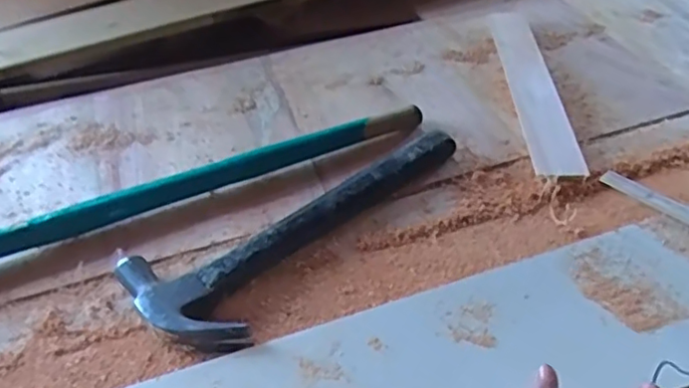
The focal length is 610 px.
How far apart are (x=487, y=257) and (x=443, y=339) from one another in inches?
4.18

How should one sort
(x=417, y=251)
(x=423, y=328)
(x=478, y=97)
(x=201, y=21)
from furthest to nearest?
(x=201, y=21)
(x=478, y=97)
(x=417, y=251)
(x=423, y=328)

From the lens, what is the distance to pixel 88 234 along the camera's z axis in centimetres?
56.3

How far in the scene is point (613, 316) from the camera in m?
0.454

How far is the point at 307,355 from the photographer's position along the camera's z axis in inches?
17.47

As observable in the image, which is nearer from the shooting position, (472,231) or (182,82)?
(472,231)

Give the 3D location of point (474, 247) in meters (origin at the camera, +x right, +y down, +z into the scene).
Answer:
(0.113, 0.046, 0.534)

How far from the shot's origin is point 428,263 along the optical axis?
0.525 metres

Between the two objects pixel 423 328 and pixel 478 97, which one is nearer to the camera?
pixel 423 328

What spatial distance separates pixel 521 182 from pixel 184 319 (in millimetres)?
334

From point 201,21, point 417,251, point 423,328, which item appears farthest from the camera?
point 201,21

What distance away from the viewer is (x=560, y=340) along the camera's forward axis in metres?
0.443

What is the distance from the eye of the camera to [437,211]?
1.864ft

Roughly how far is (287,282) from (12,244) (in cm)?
24.7

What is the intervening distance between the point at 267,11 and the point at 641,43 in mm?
544

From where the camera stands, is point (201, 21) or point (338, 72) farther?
point (201, 21)

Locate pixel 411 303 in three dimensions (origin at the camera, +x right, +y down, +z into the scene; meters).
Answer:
(0.052, 0.085, 0.471)

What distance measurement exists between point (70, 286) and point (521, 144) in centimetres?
44.8

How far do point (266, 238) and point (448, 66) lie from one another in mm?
349

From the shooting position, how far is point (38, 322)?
19.56 inches

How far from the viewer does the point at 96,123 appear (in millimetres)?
691

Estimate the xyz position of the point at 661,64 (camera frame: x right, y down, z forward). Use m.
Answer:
(0.374, -0.153, 0.722)

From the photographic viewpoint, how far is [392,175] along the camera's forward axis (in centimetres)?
57.4
